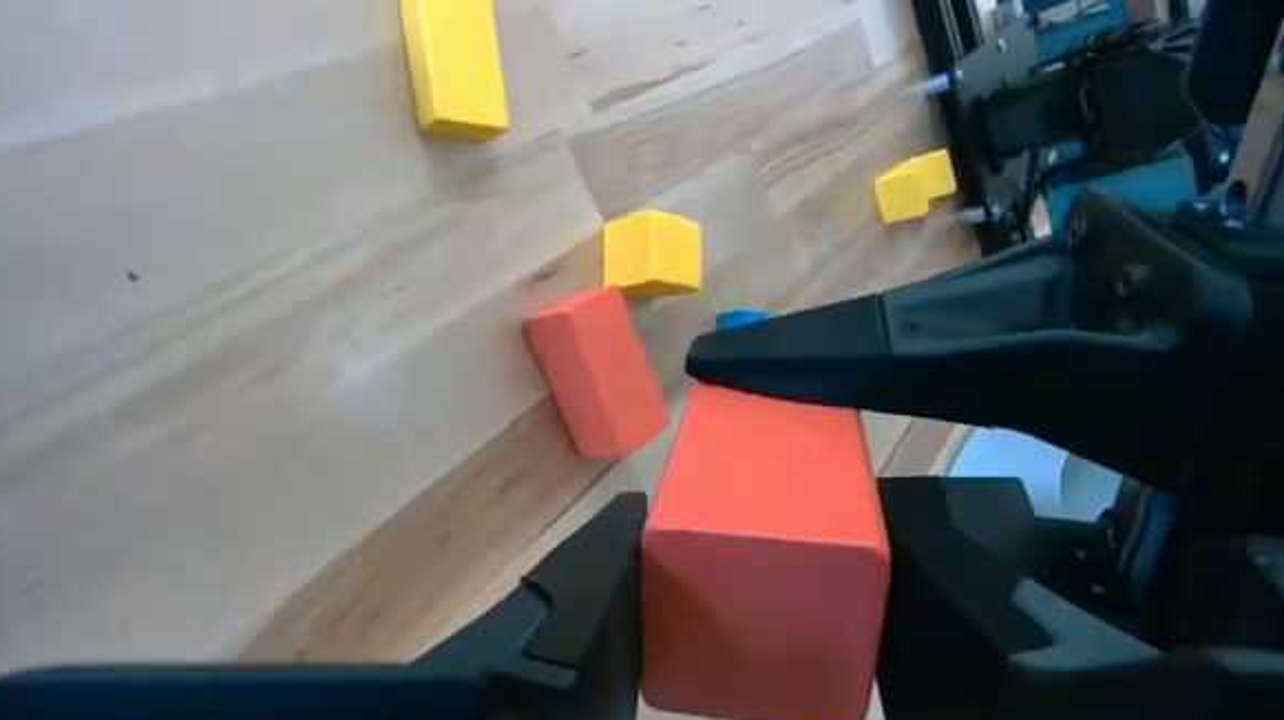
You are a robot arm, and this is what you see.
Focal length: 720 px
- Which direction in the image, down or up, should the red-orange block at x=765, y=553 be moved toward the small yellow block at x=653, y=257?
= up
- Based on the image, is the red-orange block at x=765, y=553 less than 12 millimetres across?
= No
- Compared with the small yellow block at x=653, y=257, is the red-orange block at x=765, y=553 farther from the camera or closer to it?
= closer
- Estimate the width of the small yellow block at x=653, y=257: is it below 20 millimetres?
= No
